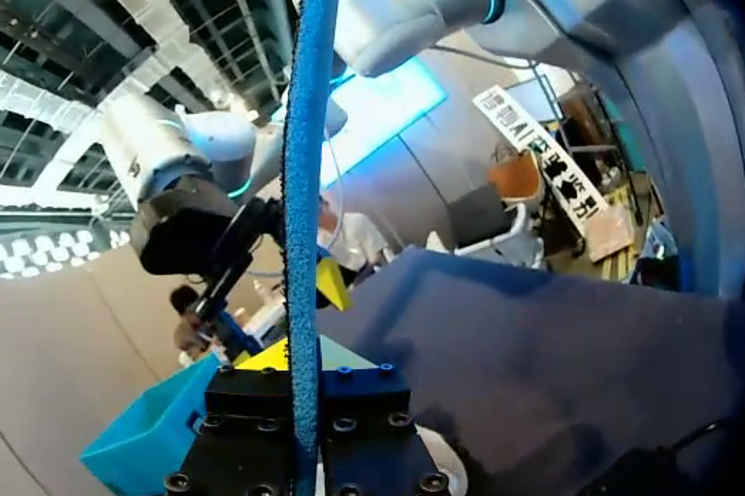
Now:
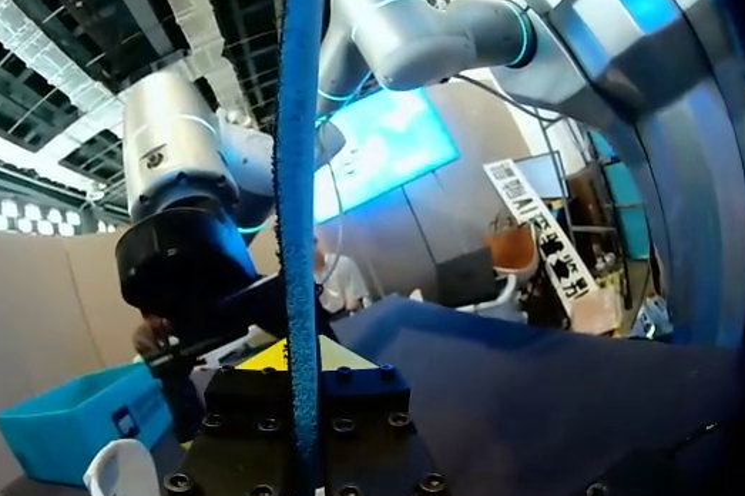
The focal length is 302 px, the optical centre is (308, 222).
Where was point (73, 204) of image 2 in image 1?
[81, 223]
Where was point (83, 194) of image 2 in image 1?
[88, 211]
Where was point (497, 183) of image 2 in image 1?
[490, 113]
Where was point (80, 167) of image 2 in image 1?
[79, 186]
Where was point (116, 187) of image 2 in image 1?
[117, 195]
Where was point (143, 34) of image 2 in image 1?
[106, 43]
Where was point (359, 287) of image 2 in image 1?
[377, 239]
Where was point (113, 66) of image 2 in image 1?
[85, 81]
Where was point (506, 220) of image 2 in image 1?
[505, 150]
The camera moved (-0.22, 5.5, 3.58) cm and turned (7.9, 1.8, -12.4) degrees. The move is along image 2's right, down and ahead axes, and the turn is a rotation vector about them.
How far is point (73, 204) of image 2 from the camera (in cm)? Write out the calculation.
Same point in image 1: (81, 223)
Lens distortion: too large to triangulate
Estimated depth ≈ 532.7 cm
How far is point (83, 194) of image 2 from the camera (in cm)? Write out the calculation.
Same point in image 1: (88, 211)
Lens distortion: too large to triangulate
Estimated depth ≈ 554.5 cm
